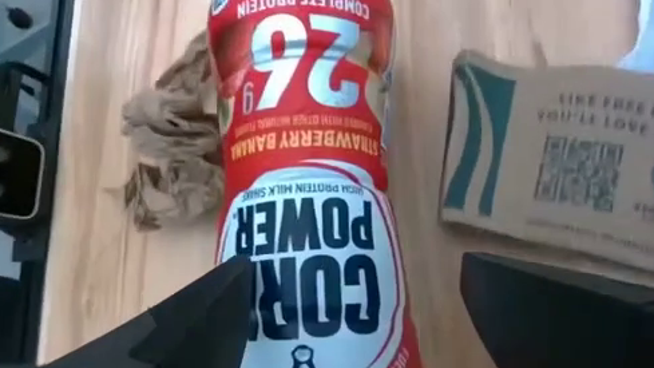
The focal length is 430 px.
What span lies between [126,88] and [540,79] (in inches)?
7.68

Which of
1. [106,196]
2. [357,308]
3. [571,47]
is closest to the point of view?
[357,308]

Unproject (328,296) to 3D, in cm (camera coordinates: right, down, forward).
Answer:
(0.0, 2.6, 10.1)

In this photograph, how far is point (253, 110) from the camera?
120 millimetres

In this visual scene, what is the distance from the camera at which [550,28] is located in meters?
0.16

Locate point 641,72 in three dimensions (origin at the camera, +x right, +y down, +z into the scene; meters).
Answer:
(0.095, -0.034, 0.134)

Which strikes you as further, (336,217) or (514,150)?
(514,150)

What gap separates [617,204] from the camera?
0.13m

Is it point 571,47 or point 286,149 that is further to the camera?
point 571,47

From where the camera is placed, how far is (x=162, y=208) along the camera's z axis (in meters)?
0.19

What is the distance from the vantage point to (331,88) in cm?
11.9

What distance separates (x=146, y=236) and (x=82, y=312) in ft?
0.16

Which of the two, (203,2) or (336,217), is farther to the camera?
(203,2)

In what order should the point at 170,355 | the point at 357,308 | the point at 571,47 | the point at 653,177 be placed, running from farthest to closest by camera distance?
the point at 571,47
the point at 653,177
the point at 357,308
the point at 170,355

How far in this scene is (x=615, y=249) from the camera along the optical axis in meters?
0.12

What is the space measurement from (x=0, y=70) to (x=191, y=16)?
10.6 centimetres

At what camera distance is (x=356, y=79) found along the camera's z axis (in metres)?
0.12

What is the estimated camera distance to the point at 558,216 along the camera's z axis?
0.13 meters

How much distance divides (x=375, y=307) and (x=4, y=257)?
0.22 metres

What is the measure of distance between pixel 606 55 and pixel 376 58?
0.281 feet

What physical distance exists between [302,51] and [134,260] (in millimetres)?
134

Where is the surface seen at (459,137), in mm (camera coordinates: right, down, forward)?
(43, -15, 143)

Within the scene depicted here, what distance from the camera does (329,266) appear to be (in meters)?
0.10
